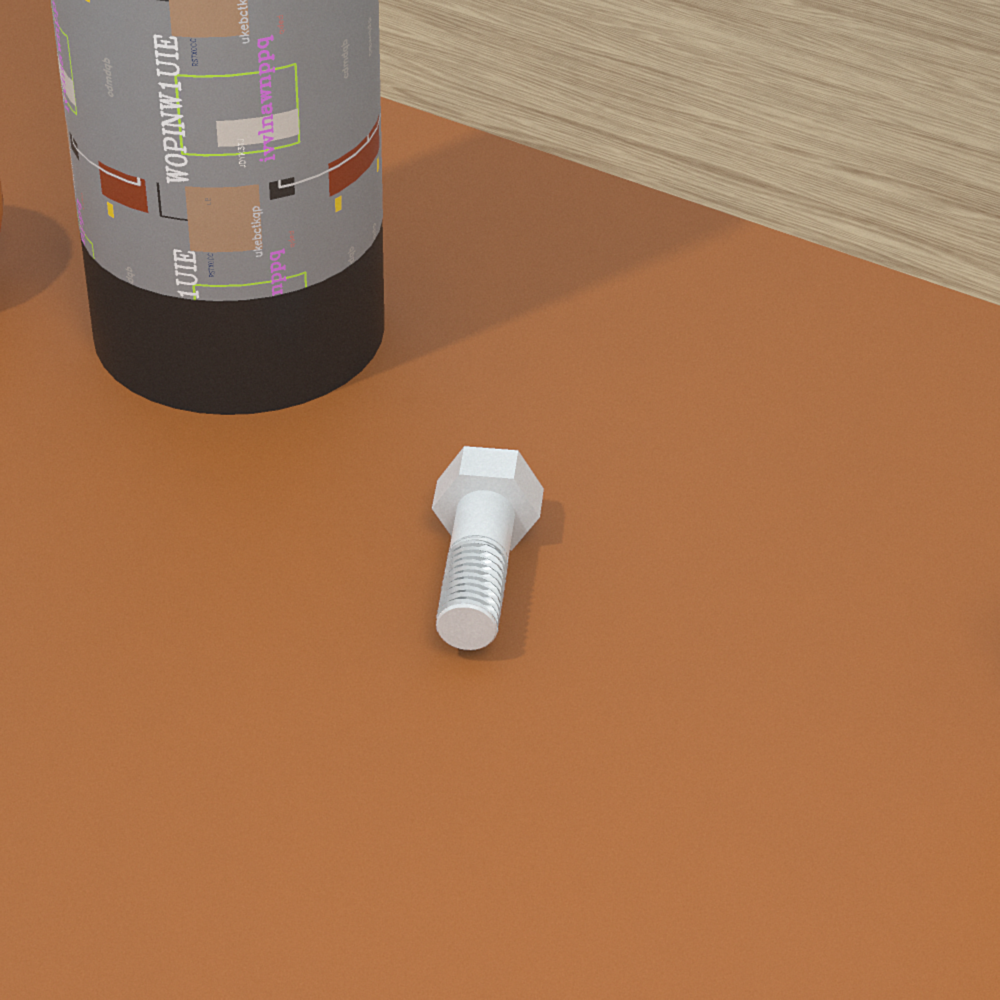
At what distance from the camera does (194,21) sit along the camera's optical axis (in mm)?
557

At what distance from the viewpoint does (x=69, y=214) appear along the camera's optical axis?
2.353 feet

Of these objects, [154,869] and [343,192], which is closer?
[154,869]

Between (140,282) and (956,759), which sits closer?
(956,759)

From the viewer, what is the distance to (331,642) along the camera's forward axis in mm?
566

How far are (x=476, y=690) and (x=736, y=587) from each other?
79 mm

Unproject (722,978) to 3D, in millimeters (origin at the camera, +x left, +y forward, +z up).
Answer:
(-49, 487, -105)

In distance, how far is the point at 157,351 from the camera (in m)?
0.63

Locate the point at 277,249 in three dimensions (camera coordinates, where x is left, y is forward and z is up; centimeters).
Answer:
(6.1, 60.5, 6.9)

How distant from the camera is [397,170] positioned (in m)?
0.74

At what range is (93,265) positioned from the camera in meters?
0.63

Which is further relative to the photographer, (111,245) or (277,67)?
(111,245)

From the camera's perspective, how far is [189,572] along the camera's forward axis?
1.921 ft

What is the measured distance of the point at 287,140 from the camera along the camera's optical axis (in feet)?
1.92

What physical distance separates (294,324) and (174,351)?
0.04m

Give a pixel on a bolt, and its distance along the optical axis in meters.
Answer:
(482, 538), 0.568 meters

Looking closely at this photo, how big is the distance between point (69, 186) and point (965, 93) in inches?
66.36

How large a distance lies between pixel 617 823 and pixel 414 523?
0.12 meters
